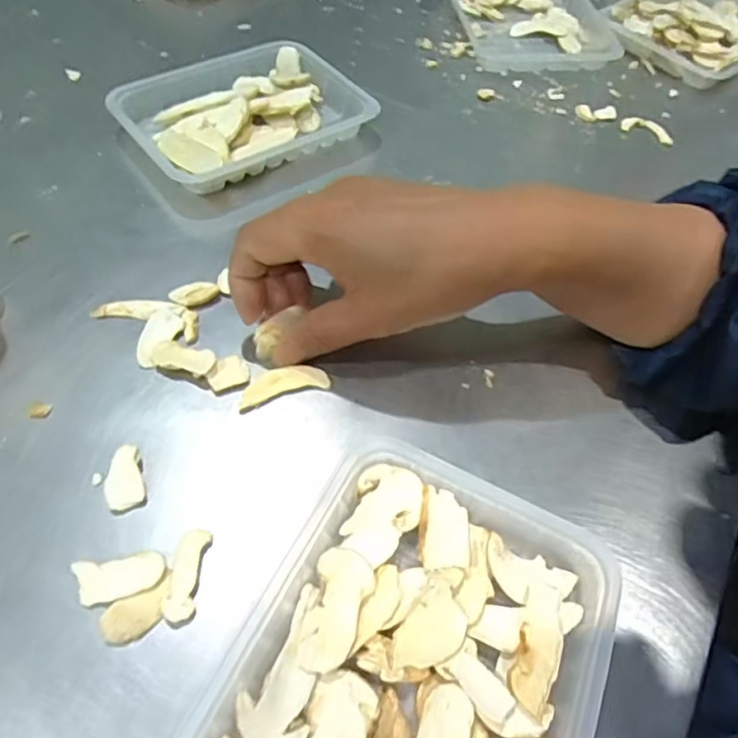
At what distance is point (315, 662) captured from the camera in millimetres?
217

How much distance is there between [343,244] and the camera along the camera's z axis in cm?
26.0

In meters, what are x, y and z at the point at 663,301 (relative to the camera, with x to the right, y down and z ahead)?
(0.141, -0.032, 0.280)

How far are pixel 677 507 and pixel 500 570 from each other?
104 millimetres

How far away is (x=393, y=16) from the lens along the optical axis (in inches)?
22.11

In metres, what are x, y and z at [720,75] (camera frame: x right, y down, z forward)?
(0.312, -0.260, 0.518)

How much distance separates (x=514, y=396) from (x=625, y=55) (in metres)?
0.41

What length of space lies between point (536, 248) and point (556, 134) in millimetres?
262

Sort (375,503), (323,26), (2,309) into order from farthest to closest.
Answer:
(323,26), (2,309), (375,503)

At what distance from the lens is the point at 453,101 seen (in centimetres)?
47.8

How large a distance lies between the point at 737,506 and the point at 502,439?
0.382 ft

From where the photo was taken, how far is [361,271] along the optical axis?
0.26 meters

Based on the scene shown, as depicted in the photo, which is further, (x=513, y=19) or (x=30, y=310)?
(x=513, y=19)

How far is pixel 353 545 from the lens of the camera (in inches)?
9.65

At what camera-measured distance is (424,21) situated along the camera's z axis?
563 millimetres

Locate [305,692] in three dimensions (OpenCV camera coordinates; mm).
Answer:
(-23, 117, 212)

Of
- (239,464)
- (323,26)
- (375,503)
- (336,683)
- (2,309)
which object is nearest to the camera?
(336,683)

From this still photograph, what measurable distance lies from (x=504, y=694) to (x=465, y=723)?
1.7cm

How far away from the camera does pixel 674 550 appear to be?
0.891ft

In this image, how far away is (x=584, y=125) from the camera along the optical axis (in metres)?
0.47

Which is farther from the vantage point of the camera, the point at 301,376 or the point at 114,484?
the point at 301,376

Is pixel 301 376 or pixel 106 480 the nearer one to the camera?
pixel 106 480

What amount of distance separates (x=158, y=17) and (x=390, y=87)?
227 millimetres
